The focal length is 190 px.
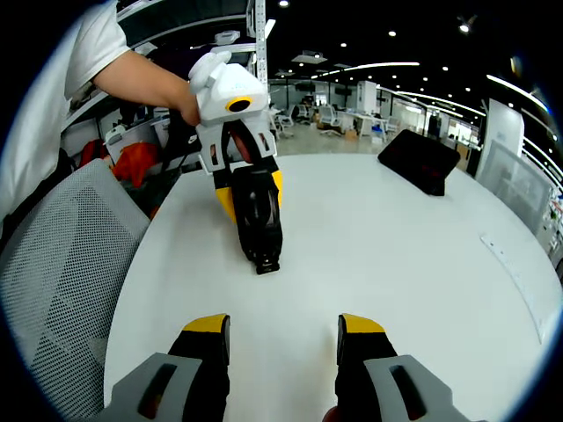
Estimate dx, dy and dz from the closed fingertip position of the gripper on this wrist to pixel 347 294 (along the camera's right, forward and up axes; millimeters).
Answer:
(57, 40, -9)

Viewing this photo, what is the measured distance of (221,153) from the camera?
0.214m

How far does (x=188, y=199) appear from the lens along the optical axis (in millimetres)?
338

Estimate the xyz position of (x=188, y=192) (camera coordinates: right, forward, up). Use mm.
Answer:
(-210, 365, 67)

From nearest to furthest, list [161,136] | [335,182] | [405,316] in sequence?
[405,316] → [335,182] → [161,136]

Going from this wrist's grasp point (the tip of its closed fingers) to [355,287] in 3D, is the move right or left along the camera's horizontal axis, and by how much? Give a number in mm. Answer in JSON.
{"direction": "right", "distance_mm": 68}

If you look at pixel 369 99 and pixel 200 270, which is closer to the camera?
pixel 200 270

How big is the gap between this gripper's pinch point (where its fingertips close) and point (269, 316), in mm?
37

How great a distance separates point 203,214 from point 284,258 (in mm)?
167

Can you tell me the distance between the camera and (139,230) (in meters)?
0.254

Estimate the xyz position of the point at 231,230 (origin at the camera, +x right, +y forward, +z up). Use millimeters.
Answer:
(-74, 253, -11)

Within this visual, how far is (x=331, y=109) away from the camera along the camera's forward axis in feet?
13.541

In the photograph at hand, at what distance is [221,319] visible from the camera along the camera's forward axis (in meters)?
0.091

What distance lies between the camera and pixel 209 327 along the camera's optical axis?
3.26 inches

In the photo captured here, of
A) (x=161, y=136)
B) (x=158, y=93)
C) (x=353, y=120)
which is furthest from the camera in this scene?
(x=353, y=120)

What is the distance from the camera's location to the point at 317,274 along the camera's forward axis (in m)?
0.189

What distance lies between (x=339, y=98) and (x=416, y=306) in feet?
20.365

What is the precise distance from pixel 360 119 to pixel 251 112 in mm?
4660

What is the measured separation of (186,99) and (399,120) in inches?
238.47

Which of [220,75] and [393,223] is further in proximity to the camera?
[393,223]

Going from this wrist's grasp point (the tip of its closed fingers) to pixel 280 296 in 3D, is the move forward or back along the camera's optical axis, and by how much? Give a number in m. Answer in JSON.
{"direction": "forward", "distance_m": 0.043}

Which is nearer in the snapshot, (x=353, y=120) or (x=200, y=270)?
(x=200, y=270)

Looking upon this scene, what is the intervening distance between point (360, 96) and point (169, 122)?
212.47 inches

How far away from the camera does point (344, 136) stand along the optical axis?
12.720 feet

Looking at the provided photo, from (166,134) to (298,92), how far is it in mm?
5208

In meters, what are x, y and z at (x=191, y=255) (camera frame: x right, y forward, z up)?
(-0.119, 0.214, -0.042)

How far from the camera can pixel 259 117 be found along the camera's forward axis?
211 millimetres
